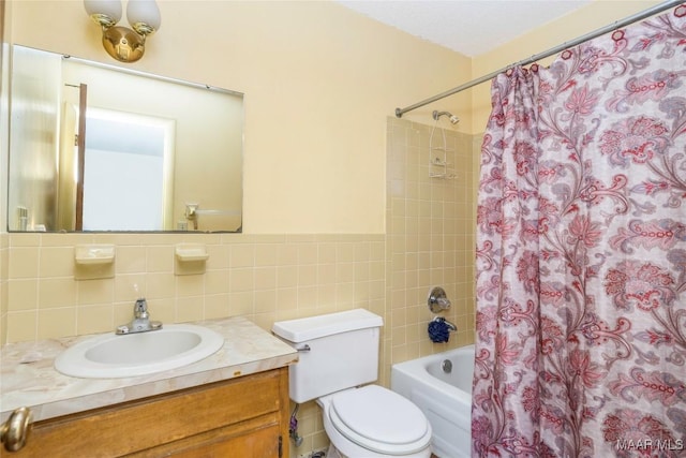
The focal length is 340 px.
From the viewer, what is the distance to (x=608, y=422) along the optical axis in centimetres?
117

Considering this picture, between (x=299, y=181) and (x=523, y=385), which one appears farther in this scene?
(x=299, y=181)

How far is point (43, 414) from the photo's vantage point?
29.8 inches

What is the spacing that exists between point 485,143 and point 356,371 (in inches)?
48.2

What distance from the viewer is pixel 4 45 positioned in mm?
1064

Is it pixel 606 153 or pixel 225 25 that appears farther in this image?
pixel 225 25

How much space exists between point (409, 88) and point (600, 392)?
1753mm

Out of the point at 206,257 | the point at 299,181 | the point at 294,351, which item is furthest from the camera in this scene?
the point at 299,181

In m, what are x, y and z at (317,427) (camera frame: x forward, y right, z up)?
(1.68, -0.12, -0.98)

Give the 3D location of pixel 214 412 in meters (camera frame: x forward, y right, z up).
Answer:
(0.98, -0.37, -0.53)

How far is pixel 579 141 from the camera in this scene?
129cm

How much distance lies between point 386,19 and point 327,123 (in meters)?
0.76

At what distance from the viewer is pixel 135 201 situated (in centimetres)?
131

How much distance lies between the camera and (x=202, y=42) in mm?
1438

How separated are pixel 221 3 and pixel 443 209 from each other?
5.34 feet

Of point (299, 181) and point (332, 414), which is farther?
point (299, 181)

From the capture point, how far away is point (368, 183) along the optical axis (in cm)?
189

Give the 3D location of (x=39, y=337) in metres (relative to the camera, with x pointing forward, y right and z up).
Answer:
(1.15, -1.02, -0.36)

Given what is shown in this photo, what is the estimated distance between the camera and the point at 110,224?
126 centimetres

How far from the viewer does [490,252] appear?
1527 mm

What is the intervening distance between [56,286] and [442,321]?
6.20 ft

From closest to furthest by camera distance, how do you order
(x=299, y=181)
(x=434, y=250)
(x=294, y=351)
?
(x=294, y=351) → (x=299, y=181) → (x=434, y=250)

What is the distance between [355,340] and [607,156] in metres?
1.25
